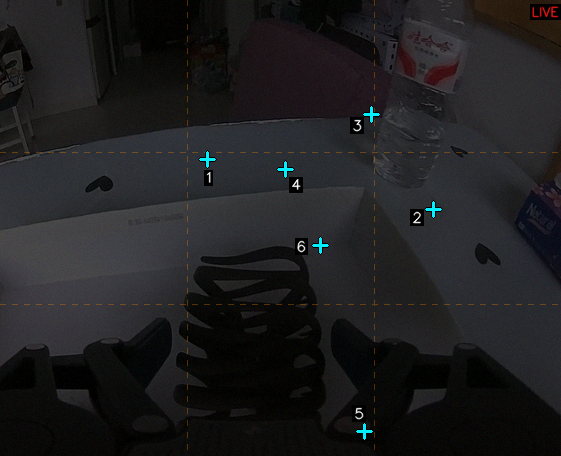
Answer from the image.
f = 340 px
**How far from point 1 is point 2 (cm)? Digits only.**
21.4

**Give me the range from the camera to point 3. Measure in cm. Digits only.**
54.7

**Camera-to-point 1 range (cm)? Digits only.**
31.3

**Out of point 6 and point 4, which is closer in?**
point 6

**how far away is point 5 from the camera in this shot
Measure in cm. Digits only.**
5.7

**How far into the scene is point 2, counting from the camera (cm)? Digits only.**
28.9

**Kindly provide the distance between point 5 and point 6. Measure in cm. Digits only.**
18.1

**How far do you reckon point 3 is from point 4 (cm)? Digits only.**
31.4

